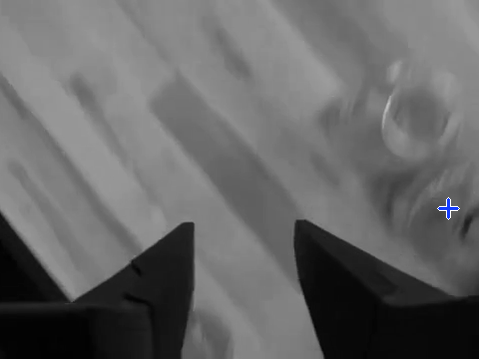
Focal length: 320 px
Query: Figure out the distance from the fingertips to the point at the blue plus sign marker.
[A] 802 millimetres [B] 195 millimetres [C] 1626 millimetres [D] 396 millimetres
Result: B
